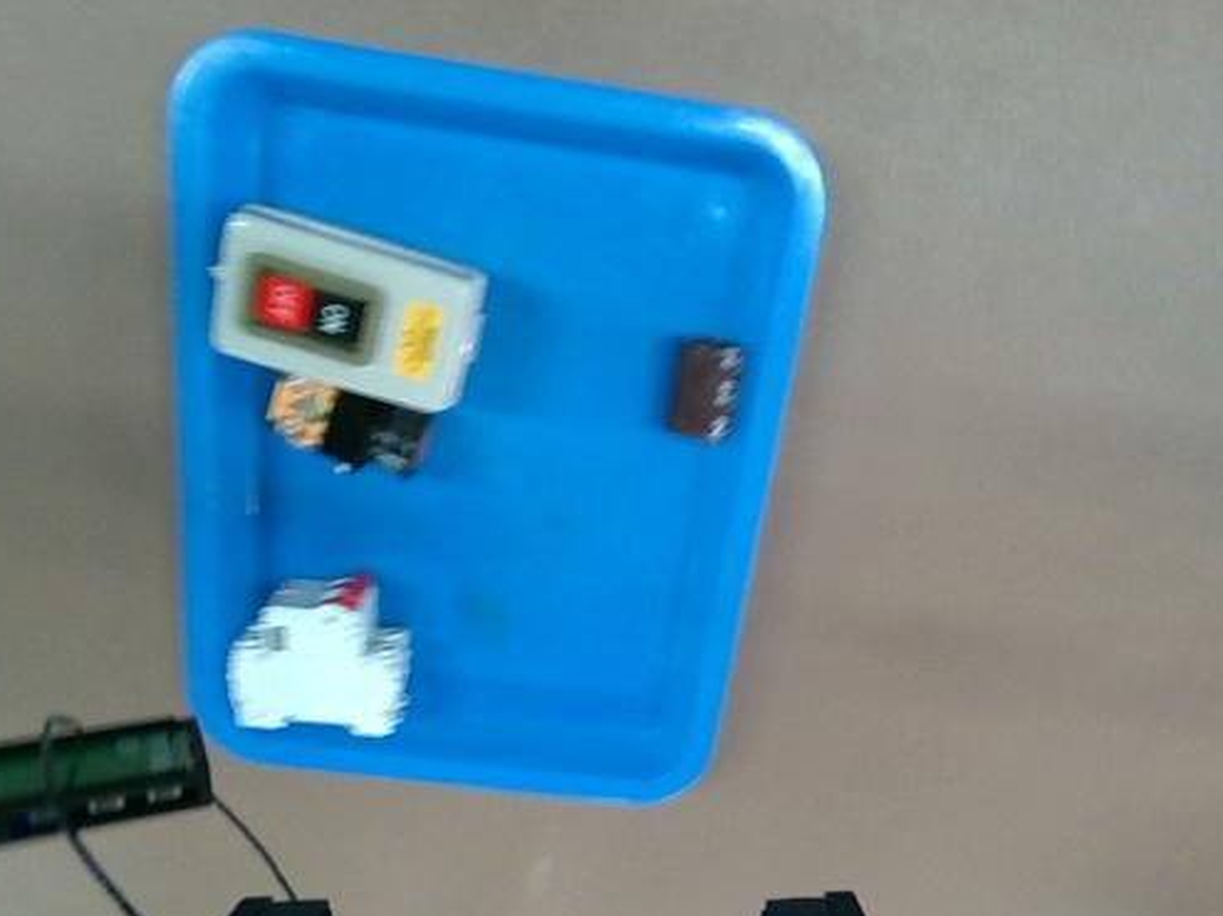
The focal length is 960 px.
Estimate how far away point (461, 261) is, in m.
0.41
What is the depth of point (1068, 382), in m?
0.44
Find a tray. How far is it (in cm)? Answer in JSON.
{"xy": [565, 555], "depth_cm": 46.8}
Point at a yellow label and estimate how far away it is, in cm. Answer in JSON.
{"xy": [422, 320], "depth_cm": 37.4}
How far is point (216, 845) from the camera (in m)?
0.54
